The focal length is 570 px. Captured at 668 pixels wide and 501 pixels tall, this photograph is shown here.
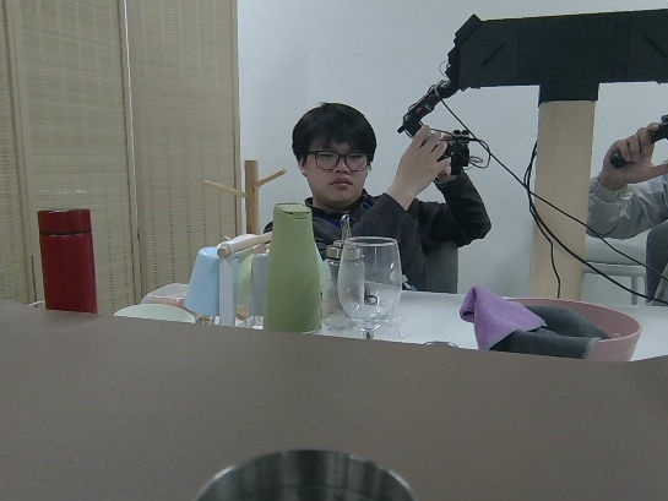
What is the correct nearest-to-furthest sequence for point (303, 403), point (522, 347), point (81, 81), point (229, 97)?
point (303, 403) → point (522, 347) → point (81, 81) → point (229, 97)

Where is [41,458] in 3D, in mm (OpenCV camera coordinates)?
(-184, 131, 354)

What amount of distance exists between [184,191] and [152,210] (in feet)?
0.443

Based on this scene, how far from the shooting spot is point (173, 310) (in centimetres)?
84.7

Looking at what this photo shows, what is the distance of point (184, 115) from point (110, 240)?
498 millimetres

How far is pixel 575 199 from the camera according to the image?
105.6 cm

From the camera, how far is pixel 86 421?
1.332 feet

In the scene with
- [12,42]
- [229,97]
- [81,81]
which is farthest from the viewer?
[229,97]

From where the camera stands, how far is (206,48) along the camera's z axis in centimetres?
198.9

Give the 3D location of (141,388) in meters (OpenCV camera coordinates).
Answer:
(-0.157, 0.113, 0.463)

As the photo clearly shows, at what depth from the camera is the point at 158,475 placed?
33.5cm

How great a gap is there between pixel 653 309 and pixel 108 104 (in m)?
1.574

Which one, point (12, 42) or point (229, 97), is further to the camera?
point (229, 97)

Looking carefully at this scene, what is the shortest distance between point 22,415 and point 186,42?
175.5 centimetres

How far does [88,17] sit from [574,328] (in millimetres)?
1624

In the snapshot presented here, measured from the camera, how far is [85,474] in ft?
1.105

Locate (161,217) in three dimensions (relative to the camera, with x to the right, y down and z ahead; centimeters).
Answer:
(-59.1, -11.3, 195.5)

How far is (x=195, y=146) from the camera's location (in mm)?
2005

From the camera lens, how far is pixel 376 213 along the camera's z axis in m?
1.221

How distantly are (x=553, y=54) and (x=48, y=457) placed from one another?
1017 mm

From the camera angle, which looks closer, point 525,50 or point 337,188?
point 525,50

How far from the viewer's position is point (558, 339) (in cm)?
60.7

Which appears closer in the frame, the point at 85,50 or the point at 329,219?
the point at 329,219
